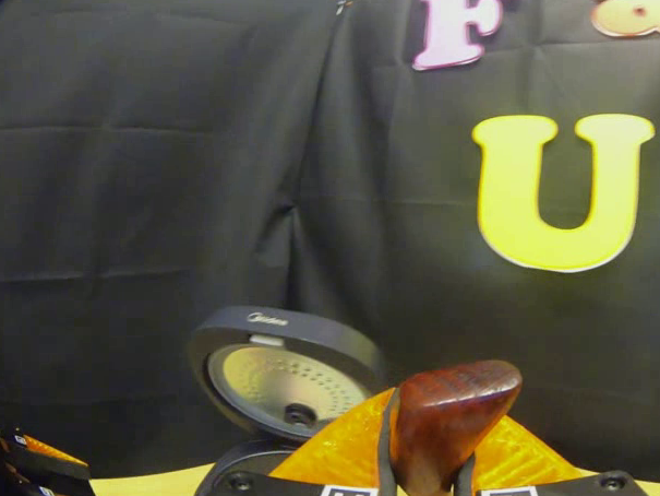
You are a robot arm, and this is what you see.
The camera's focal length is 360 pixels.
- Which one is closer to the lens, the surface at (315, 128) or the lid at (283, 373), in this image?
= lid at (283, 373)
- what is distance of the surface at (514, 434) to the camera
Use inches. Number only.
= 3.4
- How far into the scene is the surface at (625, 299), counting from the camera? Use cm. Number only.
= 45.5
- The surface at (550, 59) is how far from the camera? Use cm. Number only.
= 53.5
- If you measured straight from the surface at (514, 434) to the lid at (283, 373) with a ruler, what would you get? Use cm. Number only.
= 42.2
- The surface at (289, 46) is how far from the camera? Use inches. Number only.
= 40.4
